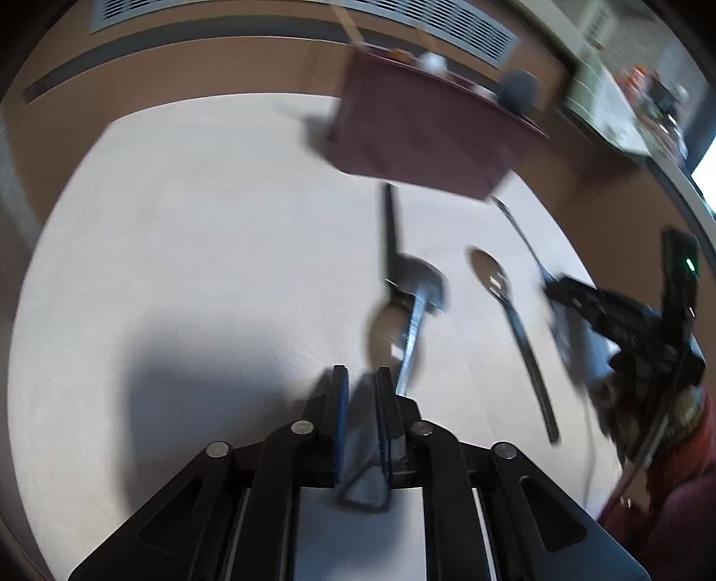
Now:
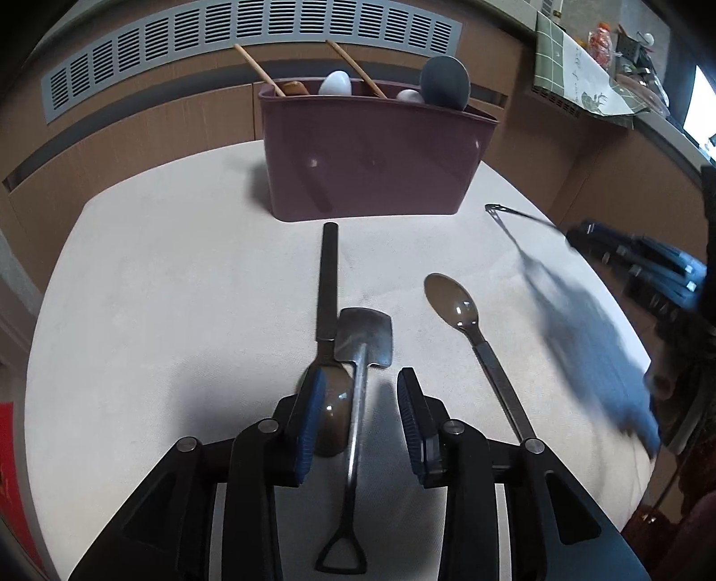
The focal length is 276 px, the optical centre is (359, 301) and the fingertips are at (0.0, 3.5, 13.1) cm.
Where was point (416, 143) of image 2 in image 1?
[478, 134]
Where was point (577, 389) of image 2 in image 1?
[573, 378]
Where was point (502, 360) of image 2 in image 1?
[527, 331]
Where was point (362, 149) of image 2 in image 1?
[435, 127]
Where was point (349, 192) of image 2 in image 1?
[408, 161]
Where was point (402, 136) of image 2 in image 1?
[470, 125]
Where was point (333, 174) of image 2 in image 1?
[403, 141]
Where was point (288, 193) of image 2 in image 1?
[356, 148]
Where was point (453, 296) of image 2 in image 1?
[492, 270]
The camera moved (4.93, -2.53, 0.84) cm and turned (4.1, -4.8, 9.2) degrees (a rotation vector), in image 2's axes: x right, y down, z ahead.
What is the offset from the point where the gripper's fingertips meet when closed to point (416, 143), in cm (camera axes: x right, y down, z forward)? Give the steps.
Match in image 1: (478, 134)
Lens distortion: too large to triangulate
Depth ~ 17.5 cm
Right of the camera ~ 4.2 cm
Down from the camera ~ -11.6 cm
From the fingertips = (right, down, depth) - fingertips = (4.2, -11.6, 17.5) - (0.0, 3.5, 13.1) = (4.2, -15.1, 4.4) cm
Would closing now pinch that exact spot? no
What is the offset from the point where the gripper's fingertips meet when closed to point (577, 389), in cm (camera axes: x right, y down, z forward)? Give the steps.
Match in image 1: (573, 378)
Lens distortion: too large to triangulate
Depth ~ 14.9 cm
Right of the camera ~ 16.2 cm
Down from the camera ~ 6.5 cm
From the fingertips = (right, down, depth) - fingertips = (16.2, 6.5, 14.9) - (0.0, 3.5, 13.1) = (16.2, 3.0, 1.8) cm
Would closing now pinch that exact spot? no
